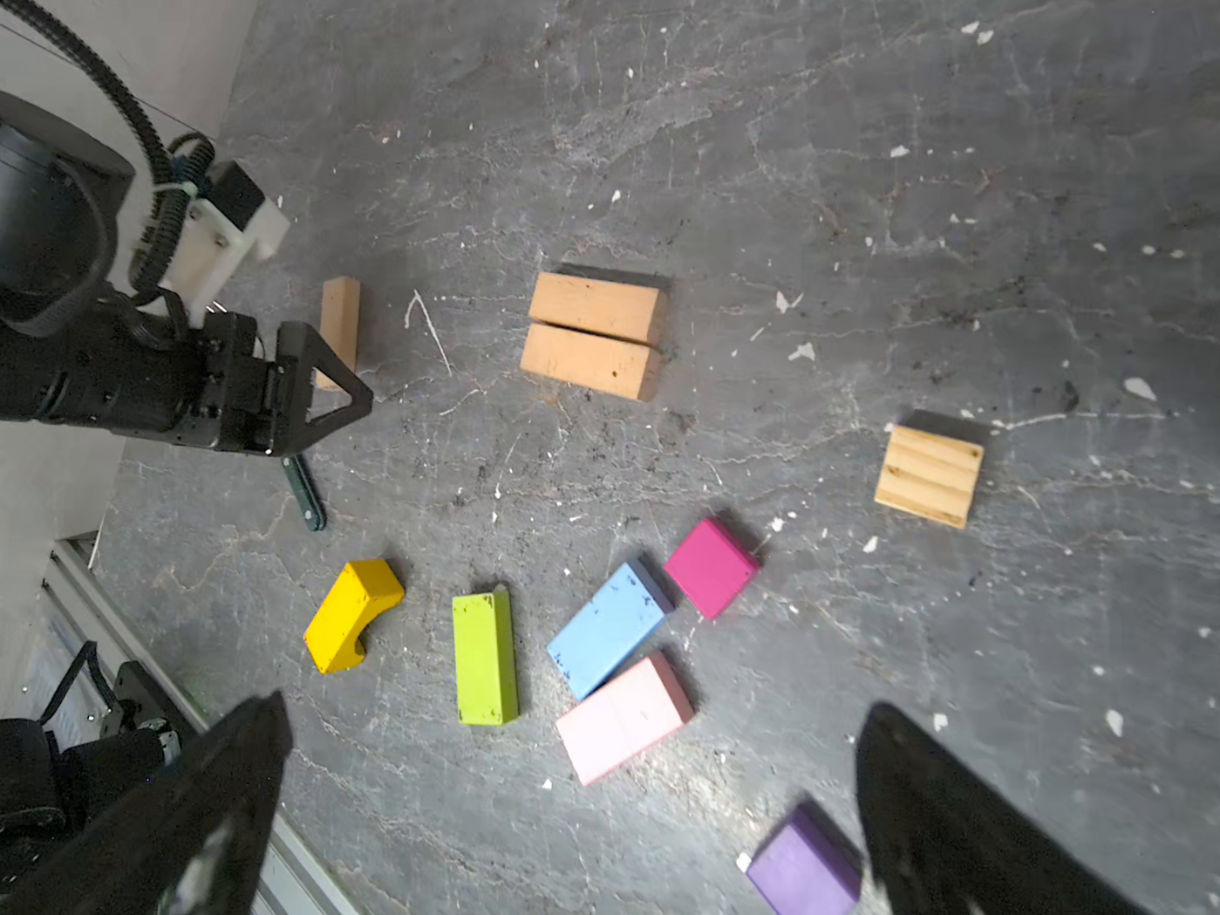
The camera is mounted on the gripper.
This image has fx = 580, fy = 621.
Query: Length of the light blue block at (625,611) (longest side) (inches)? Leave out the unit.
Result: 2.5
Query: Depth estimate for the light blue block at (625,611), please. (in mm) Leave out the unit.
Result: 270
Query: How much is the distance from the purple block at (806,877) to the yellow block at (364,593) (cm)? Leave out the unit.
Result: 25.0
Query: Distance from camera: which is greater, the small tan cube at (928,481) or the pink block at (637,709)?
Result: pink block
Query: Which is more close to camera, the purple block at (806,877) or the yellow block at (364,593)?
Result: purple block
